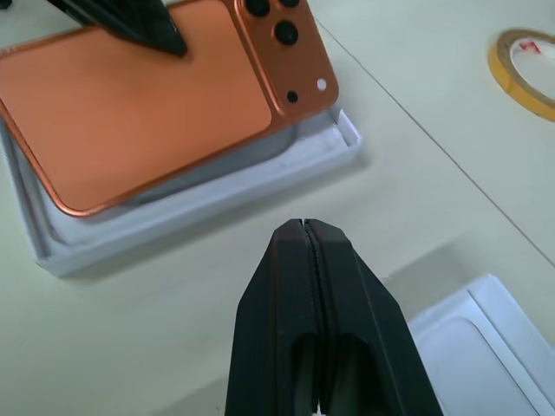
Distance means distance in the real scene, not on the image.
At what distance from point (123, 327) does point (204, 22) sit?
6.31 inches

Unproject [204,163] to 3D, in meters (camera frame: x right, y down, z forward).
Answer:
(-0.037, -0.024, 0.183)

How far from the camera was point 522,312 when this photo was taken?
0.200 meters

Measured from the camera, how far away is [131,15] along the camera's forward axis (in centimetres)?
15.6

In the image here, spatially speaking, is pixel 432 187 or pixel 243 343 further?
pixel 432 187

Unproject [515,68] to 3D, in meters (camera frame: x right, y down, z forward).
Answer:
(0.233, -0.134, 0.325)

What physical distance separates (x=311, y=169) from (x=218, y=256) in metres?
0.082

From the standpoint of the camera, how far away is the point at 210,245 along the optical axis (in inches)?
7.60

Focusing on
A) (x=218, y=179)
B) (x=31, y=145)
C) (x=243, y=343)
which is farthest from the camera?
(x=218, y=179)

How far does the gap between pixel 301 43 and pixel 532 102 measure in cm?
23.6

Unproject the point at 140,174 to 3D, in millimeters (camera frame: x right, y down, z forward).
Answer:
(-66, -16, 169)

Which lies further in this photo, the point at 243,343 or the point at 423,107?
the point at 423,107

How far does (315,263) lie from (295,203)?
0.141 m

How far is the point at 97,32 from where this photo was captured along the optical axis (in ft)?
0.516

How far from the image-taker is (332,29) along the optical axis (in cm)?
30.9

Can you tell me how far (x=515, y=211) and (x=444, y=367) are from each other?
0.435 ft

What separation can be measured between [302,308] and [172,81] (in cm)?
14.8

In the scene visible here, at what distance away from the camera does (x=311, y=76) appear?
20.2 centimetres

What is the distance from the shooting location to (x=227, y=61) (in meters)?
0.183

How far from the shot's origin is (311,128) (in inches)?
9.61

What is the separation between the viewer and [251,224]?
20.3 cm

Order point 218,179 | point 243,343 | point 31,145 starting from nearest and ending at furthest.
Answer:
point 243,343 < point 31,145 < point 218,179

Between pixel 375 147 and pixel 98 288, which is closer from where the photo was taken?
pixel 98 288
